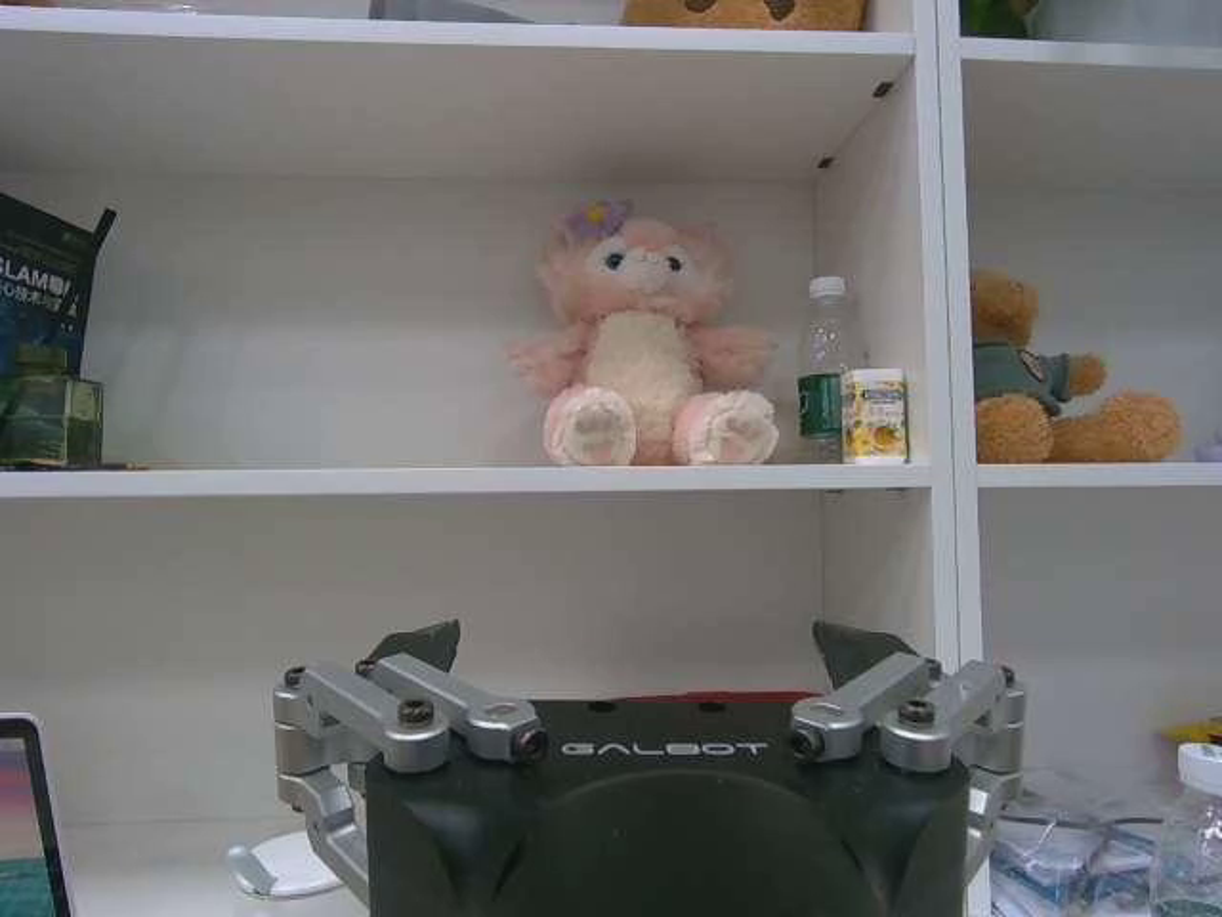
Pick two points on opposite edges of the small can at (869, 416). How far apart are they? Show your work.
Actual size ~ 4.9 cm
Edge pixels: (842, 416), (905, 416)
Size in pixels = 905 - 842 = 63 px
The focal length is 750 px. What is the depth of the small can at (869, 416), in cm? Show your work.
Depth = focal length * actual size / size in pixels = 750 * 4.9 / 63 = 58.3 cm
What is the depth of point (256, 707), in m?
0.76
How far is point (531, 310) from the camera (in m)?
0.80
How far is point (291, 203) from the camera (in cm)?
78.9
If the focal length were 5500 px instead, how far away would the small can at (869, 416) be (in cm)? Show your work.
Depth = focal length * actual size / size in pixels = 5500 * 4.9 / 63 = 427.8 cm
